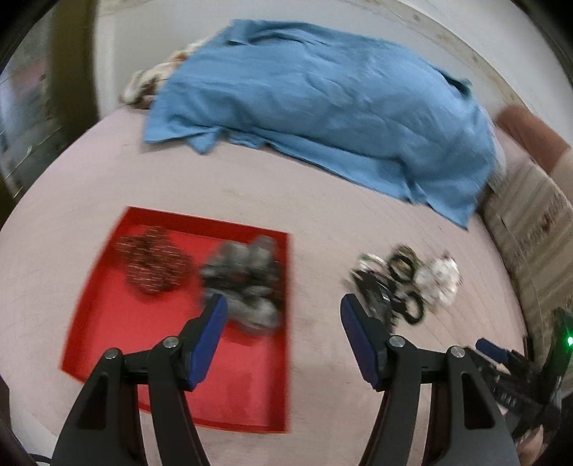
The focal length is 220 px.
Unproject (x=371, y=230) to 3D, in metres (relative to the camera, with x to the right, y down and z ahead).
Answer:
(0.159, -0.018, 0.384)

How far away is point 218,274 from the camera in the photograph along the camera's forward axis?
21.2 cm

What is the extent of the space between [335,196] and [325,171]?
0.289 ft

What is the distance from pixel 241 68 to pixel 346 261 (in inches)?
20.86

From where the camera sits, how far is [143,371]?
2.45 inches

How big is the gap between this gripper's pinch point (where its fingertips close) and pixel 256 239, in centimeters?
11.9

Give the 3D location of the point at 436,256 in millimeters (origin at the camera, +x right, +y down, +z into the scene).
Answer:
(319, 34, 384)

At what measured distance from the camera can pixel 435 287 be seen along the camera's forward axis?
0.295 meters

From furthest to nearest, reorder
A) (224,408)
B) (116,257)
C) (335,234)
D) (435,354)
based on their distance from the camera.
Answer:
(335,234) → (116,257) → (224,408) → (435,354)

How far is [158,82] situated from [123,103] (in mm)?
238

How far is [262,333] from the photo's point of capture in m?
0.202

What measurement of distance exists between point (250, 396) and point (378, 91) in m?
0.596

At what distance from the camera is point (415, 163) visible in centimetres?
46.8

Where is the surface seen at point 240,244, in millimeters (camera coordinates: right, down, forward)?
(-48, 5, 232)

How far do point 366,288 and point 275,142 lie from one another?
15.10 inches

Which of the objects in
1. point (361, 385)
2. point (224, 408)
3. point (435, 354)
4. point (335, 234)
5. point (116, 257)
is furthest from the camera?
point (335, 234)

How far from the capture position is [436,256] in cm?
38.4

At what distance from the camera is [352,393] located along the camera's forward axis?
0.201m

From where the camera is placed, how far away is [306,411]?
18.0 cm

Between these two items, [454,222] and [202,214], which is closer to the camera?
[202,214]

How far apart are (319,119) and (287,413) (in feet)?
1.704

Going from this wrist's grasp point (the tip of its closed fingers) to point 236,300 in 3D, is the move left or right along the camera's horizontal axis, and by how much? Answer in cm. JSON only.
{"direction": "left", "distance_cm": 4.6}

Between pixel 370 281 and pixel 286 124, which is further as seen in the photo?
pixel 286 124

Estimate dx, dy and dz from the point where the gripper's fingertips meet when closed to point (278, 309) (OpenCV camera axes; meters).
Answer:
(-0.006, 0.034, 0.083)

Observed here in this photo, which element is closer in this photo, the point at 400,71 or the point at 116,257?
the point at 116,257

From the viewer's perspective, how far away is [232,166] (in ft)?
1.353

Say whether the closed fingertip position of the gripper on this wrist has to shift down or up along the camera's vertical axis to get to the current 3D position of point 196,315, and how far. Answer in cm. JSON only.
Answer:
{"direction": "down", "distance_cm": 4.8}
